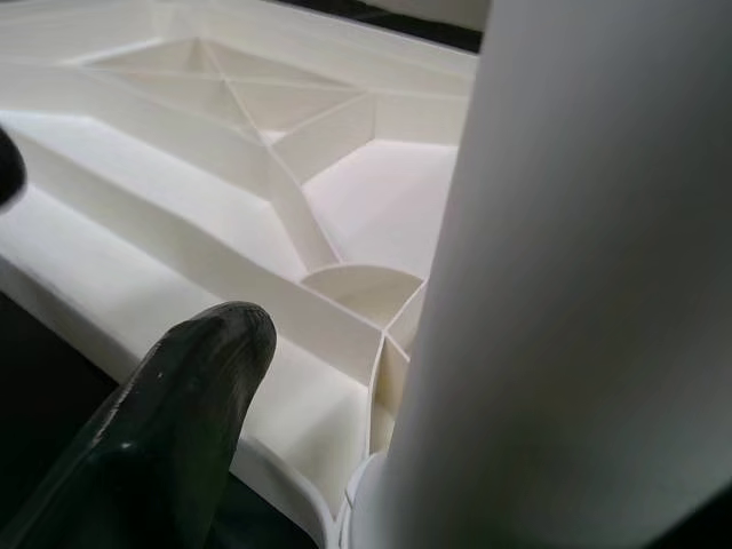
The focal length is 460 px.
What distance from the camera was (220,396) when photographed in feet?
0.223

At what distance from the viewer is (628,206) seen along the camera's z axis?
0.046 meters

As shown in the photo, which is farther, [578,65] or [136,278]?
[136,278]

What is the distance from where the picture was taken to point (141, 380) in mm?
71

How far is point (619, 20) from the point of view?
43 mm

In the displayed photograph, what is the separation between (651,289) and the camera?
0.155 feet

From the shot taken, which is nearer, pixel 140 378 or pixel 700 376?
pixel 700 376

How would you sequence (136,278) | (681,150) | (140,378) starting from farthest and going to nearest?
(136,278) → (140,378) → (681,150)

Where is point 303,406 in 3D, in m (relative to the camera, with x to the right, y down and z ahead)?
(-0.018, 0.039, 0.133)

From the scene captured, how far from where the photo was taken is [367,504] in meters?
0.084

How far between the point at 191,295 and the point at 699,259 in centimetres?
15.0

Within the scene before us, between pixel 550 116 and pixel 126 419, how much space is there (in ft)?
0.207

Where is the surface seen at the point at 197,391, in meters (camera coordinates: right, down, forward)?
(-0.023, 0.017, 0.064)

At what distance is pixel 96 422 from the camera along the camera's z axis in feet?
0.208

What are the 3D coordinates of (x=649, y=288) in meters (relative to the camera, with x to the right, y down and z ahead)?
(0.029, 0.002, 0.047)

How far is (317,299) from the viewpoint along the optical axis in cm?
14.1

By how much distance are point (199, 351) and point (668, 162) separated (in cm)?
6.4

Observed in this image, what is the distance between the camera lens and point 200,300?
0.160 m

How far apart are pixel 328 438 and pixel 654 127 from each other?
108 millimetres

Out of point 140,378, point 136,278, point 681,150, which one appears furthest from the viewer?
point 136,278

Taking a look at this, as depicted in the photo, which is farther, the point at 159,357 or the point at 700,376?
the point at 159,357

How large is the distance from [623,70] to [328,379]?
4.50 inches
